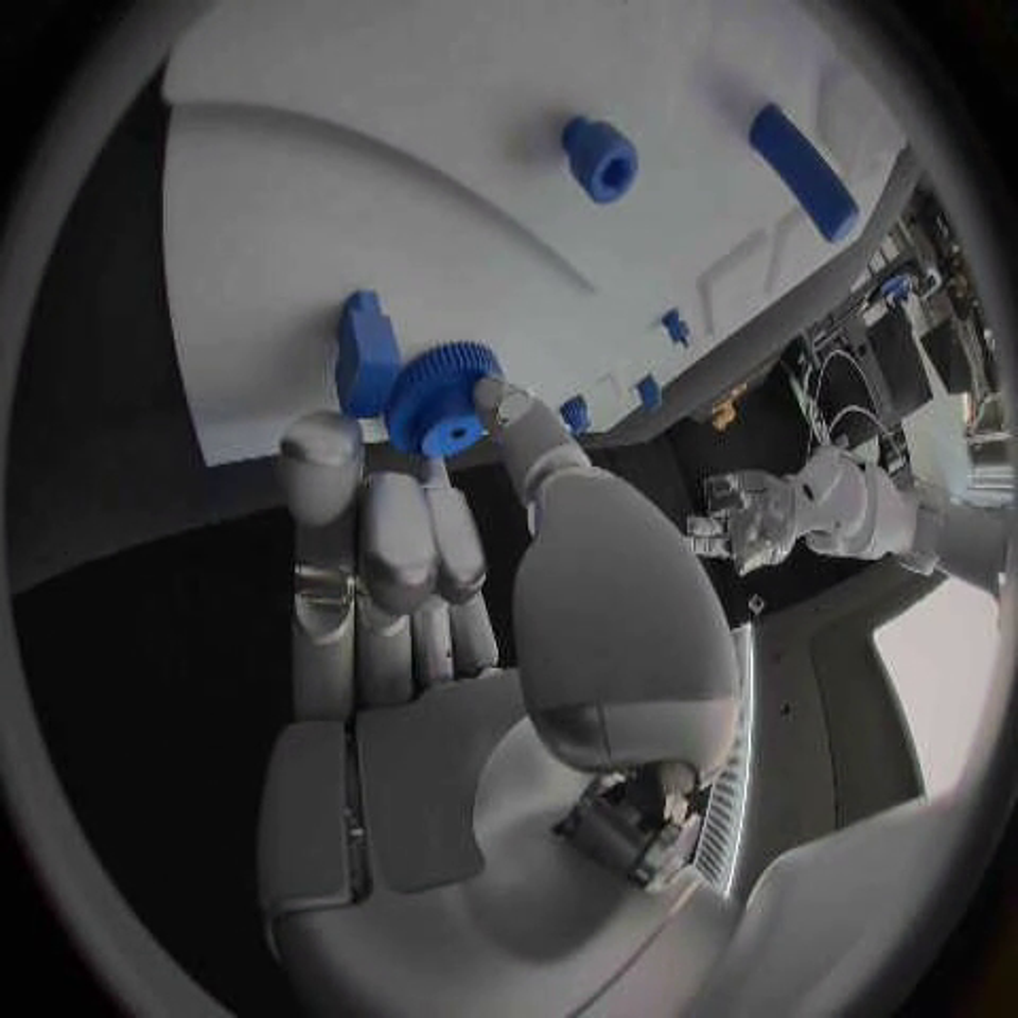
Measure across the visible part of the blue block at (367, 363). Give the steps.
Physical span ≈ 3.1 cm
Edge pixels: (367, 291), (367, 416)
Span in the image = 416 - 291 = 125 px
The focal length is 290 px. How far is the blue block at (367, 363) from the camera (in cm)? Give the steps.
Depth = focal length * physical span / span in the image = 290 * 3.1 / 125 = 7.2 cm
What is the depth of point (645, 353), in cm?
19.6
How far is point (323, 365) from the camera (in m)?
0.088
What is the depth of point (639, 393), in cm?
25.1
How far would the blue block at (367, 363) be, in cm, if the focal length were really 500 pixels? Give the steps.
Depth = focal length * physical span / span in the image = 500 * 3.1 / 125 = 12.4 cm
